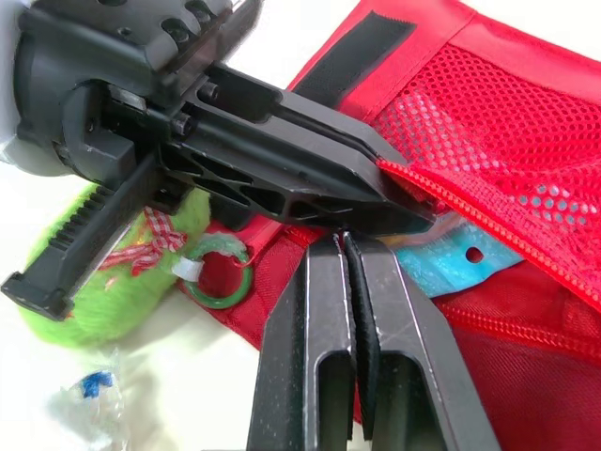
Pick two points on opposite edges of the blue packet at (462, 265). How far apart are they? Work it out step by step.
Physical span ≈ 1.8 cm
Endpoints: (449, 233), (471, 286)
Span in pixels = √((471 - 449)² + (286 - 233)²) = 57 px
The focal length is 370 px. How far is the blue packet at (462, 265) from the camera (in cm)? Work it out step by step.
Depth = focal length × physical span / span in pixels = 370 × 1.8 / 57 = 11.7 cm
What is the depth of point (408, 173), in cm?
9.3
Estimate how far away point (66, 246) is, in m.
0.086
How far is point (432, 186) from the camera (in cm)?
9.0
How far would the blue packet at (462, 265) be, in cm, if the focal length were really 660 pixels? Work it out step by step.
Depth = focal length × physical span / span in pixels = 660 × 1.8 / 57 = 20.8 cm
